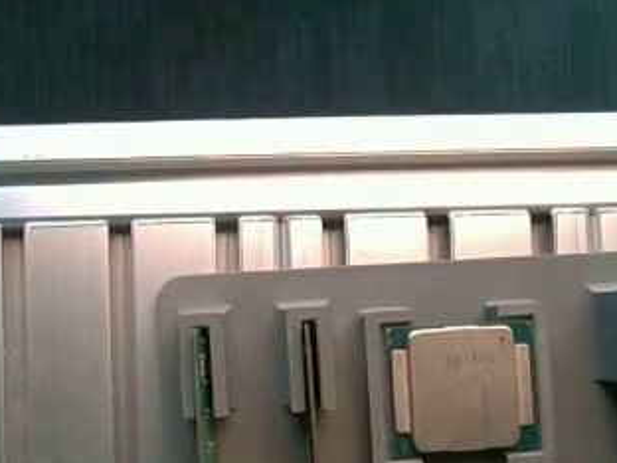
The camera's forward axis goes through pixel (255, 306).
Write the position of the square silver processor chip relative to the camera as x, y, z, in mm, using the axes x right, y down, z forward.
(73, 35, 271)
